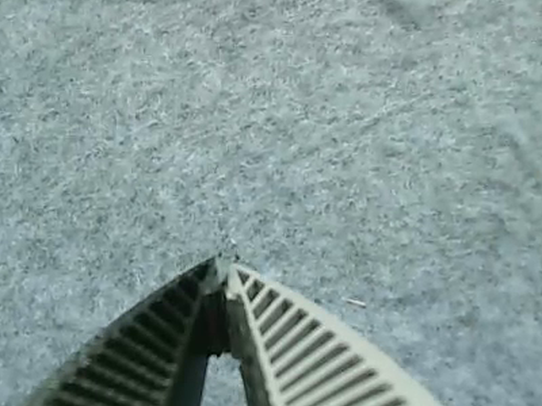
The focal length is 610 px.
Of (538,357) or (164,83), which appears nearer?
(538,357)

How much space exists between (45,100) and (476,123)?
0.13 metres

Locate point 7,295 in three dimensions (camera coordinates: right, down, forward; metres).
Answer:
(-0.078, 0.027, 0.181)

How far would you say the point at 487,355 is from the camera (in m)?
0.14

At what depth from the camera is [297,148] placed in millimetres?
168

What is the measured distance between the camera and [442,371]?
0.473 ft

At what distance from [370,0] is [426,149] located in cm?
4.8

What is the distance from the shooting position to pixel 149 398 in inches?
3.61

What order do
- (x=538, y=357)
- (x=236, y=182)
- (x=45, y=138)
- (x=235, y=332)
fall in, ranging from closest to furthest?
1. (x=235, y=332)
2. (x=538, y=357)
3. (x=236, y=182)
4. (x=45, y=138)

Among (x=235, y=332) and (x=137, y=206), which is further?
(x=137, y=206)

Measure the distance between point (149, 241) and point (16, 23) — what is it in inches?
3.84

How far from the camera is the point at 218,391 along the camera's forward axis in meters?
0.16

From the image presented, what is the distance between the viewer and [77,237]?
7.09 inches

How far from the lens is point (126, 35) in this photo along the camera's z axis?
19.5 centimetres

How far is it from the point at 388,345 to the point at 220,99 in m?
0.08

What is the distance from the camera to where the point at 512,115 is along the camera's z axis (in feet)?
0.51

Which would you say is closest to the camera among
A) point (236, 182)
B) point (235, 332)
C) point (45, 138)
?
point (235, 332)

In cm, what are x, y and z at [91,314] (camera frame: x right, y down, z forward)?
(-5.0, 3.1, 17.2)

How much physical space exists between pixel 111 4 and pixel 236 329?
13.0cm

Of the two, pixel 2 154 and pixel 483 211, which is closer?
pixel 483 211

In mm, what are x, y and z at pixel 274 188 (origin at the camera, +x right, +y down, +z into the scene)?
(1, -4, 167)

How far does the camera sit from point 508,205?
15.0 centimetres

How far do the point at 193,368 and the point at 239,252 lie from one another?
5.8 cm
